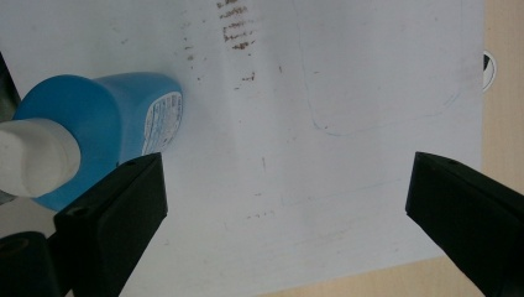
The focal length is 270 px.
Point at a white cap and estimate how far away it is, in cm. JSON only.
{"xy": [38, 145], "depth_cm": 10.4}
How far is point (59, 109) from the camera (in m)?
0.128
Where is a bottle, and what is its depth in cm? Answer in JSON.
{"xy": [88, 124], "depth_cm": 12.9}
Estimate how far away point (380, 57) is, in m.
0.294
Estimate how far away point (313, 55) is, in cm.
28.9
